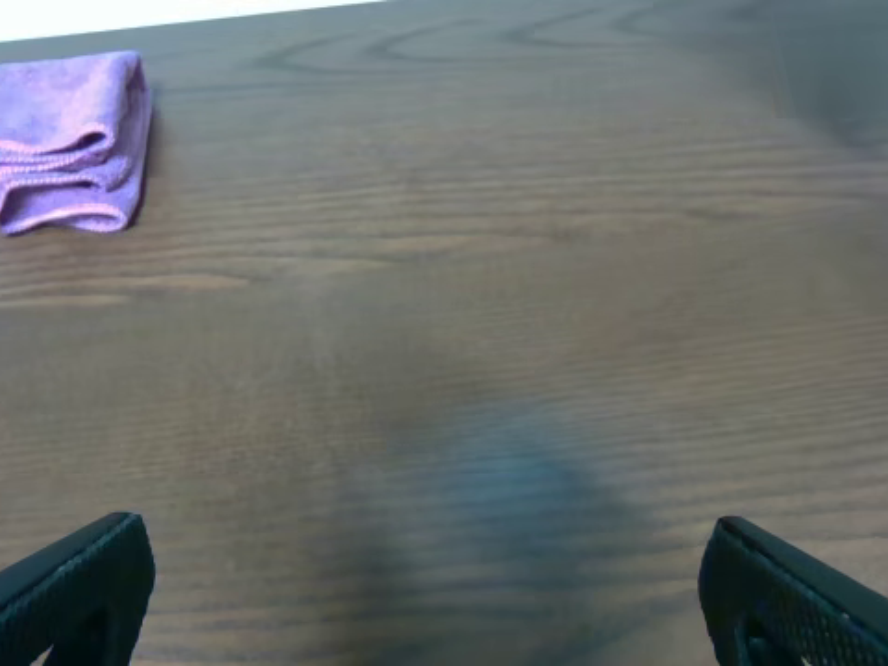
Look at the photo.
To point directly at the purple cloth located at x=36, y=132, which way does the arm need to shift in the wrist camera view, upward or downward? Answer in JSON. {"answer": "up"}
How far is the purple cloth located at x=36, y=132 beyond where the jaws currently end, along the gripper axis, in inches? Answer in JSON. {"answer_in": 10.9}
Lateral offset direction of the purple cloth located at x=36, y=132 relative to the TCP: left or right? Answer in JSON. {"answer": "left"}
